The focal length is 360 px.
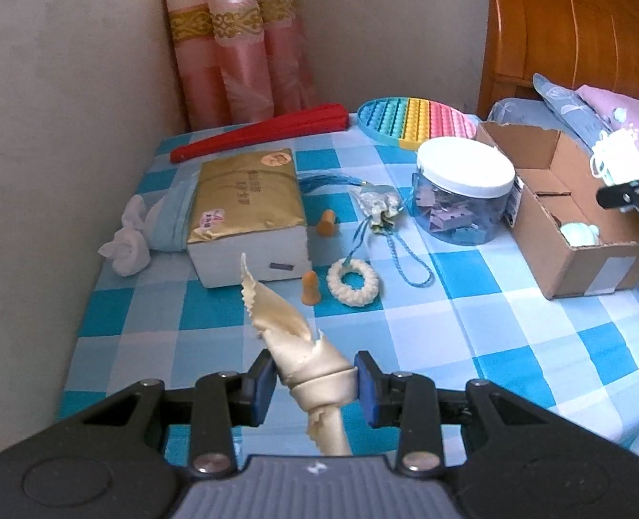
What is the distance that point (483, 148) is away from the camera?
0.333 meters

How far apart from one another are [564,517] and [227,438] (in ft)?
0.222

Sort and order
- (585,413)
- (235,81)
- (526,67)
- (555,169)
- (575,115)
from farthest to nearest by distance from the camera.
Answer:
(526,67) > (575,115) > (235,81) > (555,169) > (585,413)

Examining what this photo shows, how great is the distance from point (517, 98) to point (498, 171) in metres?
1.006

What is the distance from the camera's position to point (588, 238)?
257mm

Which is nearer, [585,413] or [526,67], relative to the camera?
[585,413]

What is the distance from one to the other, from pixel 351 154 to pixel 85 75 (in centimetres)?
35.8

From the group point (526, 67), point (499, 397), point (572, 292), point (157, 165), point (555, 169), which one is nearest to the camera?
point (499, 397)

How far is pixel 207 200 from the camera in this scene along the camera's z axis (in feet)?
0.976

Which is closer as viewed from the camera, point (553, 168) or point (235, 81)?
point (553, 168)

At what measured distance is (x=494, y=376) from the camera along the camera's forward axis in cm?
22.9

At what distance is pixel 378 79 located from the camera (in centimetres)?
116.1

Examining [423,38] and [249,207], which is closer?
[249,207]

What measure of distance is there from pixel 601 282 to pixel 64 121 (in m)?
0.543

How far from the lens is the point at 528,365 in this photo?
0.232 metres

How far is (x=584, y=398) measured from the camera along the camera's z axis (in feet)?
0.664

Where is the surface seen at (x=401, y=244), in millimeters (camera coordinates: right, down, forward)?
(79, -15, 337)

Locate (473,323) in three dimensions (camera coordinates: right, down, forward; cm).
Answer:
(12.5, 5.1, 26.5)

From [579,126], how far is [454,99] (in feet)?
1.745

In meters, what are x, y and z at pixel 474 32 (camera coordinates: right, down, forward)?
(0.566, -0.839, 1.017)

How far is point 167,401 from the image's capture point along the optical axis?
0.284 ft

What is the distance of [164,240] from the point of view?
13.07 inches

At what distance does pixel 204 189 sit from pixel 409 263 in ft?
0.656
